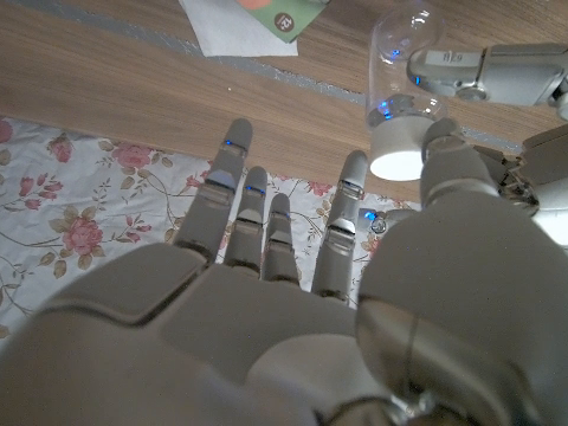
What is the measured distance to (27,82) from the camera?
39.8 cm

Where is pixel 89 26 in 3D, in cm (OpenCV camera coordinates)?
(-19.7, -17.7, 30.1)

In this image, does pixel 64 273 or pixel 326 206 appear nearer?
pixel 64 273

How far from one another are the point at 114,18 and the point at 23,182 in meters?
0.35

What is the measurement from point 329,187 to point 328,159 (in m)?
0.12

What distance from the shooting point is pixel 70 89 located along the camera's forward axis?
0.40 metres

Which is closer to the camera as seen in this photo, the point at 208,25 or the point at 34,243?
the point at 208,25

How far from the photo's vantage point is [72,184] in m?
0.51

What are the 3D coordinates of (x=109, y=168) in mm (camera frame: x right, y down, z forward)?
(-314, -74, 523)

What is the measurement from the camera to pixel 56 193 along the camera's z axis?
49.6cm

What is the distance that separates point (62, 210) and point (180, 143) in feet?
0.72

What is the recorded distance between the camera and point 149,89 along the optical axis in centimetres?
37.8

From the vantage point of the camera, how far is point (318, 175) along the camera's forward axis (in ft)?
1.83

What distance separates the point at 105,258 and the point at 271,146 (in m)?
0.34

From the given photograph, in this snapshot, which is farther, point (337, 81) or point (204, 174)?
point (204, 174)

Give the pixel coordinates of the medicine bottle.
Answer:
(404,59)

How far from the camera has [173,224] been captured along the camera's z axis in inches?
20.46

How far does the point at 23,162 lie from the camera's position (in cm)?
49.1
